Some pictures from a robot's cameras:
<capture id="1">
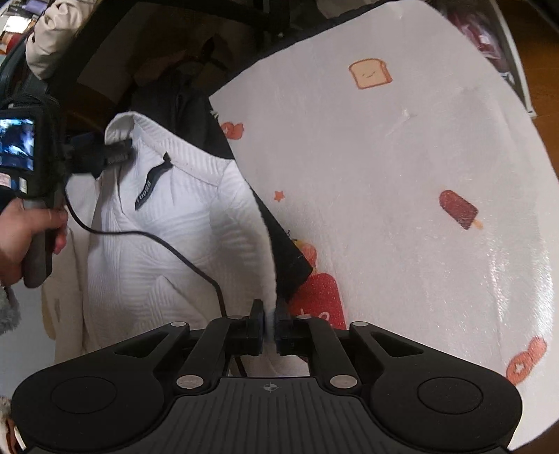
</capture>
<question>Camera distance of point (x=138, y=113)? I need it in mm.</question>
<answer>I'd say 250 mm.</answer>
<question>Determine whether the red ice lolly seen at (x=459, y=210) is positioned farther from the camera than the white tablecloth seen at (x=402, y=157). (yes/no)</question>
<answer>No.</answer>
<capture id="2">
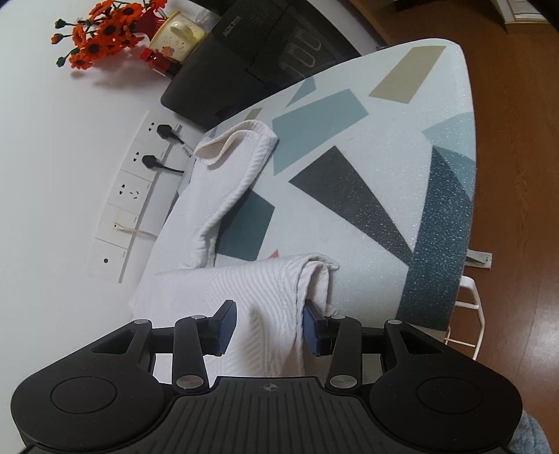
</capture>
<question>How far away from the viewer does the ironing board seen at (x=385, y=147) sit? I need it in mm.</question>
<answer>188 mm or so.</answer>
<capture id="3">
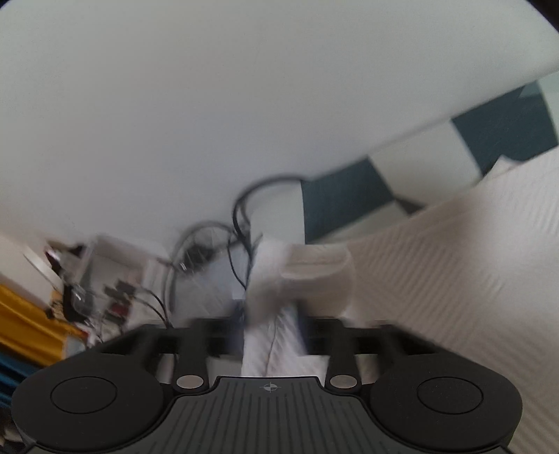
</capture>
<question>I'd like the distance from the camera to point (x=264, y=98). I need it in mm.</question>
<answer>204 mm, roughly.</answer>
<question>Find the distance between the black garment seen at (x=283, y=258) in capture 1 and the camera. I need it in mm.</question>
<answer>I'd estimate 217 mm.</answer>
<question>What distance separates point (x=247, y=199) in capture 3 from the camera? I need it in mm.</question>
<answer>Around 335 mm.</answer>
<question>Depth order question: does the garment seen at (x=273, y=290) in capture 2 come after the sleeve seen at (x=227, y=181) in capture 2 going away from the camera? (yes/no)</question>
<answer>No.</answer>
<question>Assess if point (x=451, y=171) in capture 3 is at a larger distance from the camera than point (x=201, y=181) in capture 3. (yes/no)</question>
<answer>No.</answer>
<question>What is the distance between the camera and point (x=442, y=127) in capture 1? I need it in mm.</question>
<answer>171 mm, roughly.</answer>
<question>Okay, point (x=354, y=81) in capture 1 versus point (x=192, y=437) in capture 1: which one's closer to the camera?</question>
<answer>Point (x=192, y=437) in capture 1 is nearer the lens.</answer>
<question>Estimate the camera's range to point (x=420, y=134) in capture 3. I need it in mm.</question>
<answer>Maybe 190 mm.</answer>
